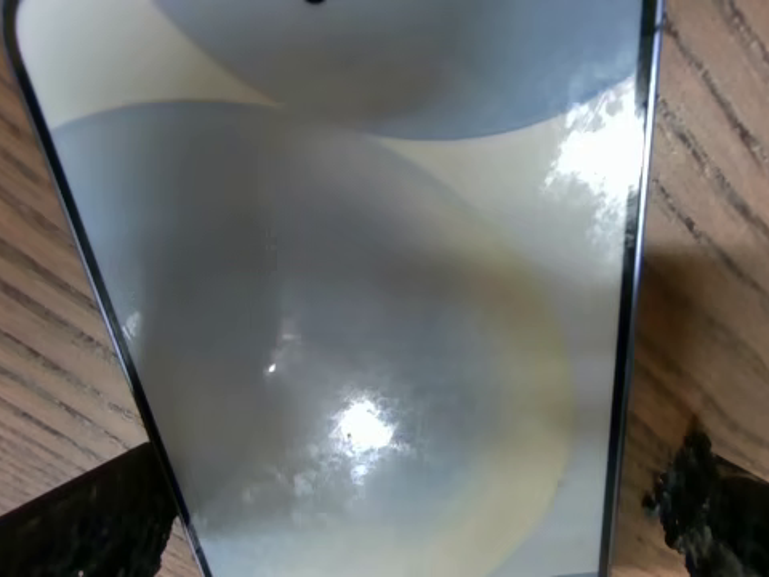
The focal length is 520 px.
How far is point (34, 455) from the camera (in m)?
0.096
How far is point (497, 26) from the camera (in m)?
0.060
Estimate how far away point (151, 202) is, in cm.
7.0
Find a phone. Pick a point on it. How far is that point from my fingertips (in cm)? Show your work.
Where the fingertips would meet: pixel (425, 473), depth: about 9.5 cm
Phone: pixel (350, 167), depth: about 6.7 cm
Forward = object depth - fingertip depth = 6.7 - 9.5 = -2.8 cm
Right of the fingertips: about -0.9 cm
Down from the fingertips: about -4.9 cm
Distance = sqrt(forward^2 + right^2 + down^2) = sqrt((-2.8)^2 + (-0.9)^2 + (-4.9)^2) = 5.7 cm
